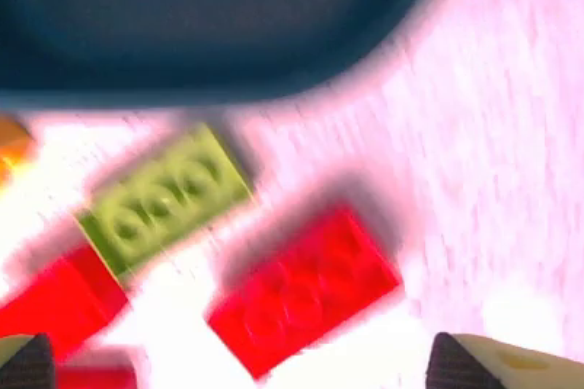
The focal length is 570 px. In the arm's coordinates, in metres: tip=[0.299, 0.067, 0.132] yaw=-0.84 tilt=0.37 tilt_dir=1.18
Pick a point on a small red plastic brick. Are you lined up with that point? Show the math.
Small red plastic brick: at (332, 273)
Going straight down, the gripper lands at: (294, 204)
Gap right in the image ≈ 0.014 m
Gap up in the image ≈ -0.019 m
Image right, in the arm's axes = (cos(yaw), sin(yaw)) = (cos(-0.84), sin(-0.84)) = (0.667, -0.745)
Image up, in the arm's axes = (-sin(yaw), cos(yaw)) = (0.745, 0.667)
Move = gap right * image right + gap up * image up = 0.014 * (0.667, -0.745) + (-0.019) * (0.745, 0.667) = (-0.005, -0.023) m
Goal = tip + move = (0.299, 0.067) + (-0.005, -0.023) = (0.294, 0.044) m
Distance to move = sqrt((-0.005)^2 + (-0.023)^2) = 0.024 m
Lined up (within 0.02 m)? 0.024 >= 0.02, so no
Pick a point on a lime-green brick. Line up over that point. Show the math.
Lime-green brick: at (179, 190)
Going straight down, the gripper lands at: (294, 204)
Gap right in the image ≈ -0.041 m
Gap up in the image ≈ 0.006 m
Image right, in the arm's axes = (cos(yaw), sin(yaw)) = (cos(-0.84), sin(-0.84)) = (0.667, -0.745)
Image up, in the arm's axes = (-sin(yaw), cos(yaw)) = (0.745, 0.667)
Move = gap right * image right + gap up * image up = -0.041 * (0.667, -0.745) + 0.006 * (0.745, 0.667) = (-0.023, 0.035) m
Goal = tip + move = (0.299, 0.067) + (-0.023, 0.035) = (0.276, 0.102) m
Distance to move = sqrt((-0.023)^2 + 0.035^2) = 0.042 m
Lined up already (within 0.02 m)? 0.042 >= 0.02, so no
